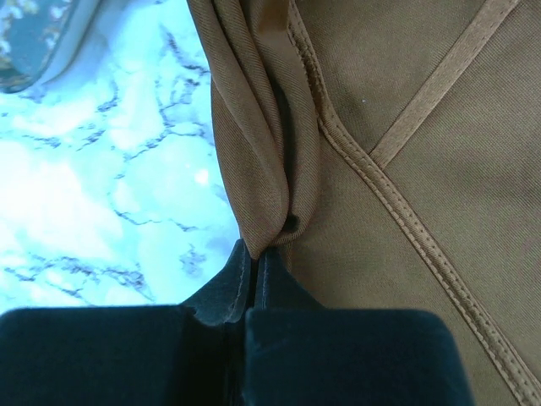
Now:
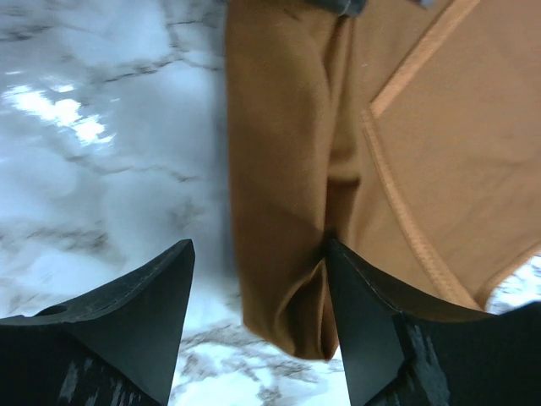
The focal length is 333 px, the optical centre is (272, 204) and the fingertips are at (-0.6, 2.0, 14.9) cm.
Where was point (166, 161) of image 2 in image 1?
[172, 215]
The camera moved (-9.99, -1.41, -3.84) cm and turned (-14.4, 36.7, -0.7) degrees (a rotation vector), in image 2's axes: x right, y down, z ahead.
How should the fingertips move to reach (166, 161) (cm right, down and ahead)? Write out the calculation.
In image 1: (172, 215)
Lens distortion: small
Corrected for the turn = (172, 215) rotated by (14.4, -36.7, 0.7) degrees = (-189, 102)
Disparity in x = -189 - 166 = -355 px
Pixels from centre = -189 - 272 = -461 px
Depth = (focal length * move right - pixels from centre * move ahead) / disparity = (333 * (-9.99) - (-461) * (-3.84)) / (-355) = (-3326.67 - 1770.24) / (-355) = -5096.91 / (-355) = 14.4 cm
Right of the camera = (x - centre x) * depth / focal length = (166 - 272) * 14.4 / 333 = -4.6 cm
Down from the camera = (y - centre y) * depth / focal length = (161 - 204) * 14.4 / 333 = -1.9 cm
Offset = (right, down, depth) - fingertips = (-4.6, -1.9, 14.4) - (-0.6, 2.0, 14.9) = (-4.0, -3.9, -0.5) cm
Between the fingers? no
